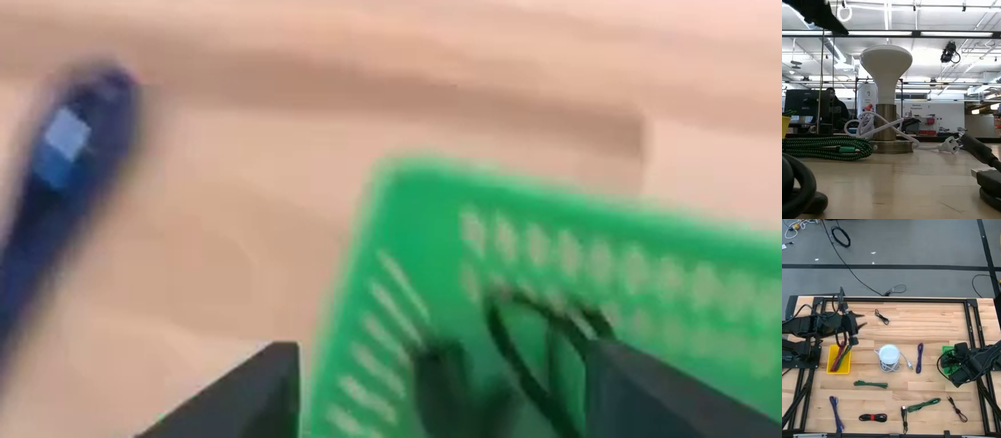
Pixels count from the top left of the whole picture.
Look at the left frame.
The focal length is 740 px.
What depth does the camera see the green basket at 753,318 at?
161 mm.
Does the green basket at 753,318 lie on the left-hand or right-hand side of the gripper?
Right.
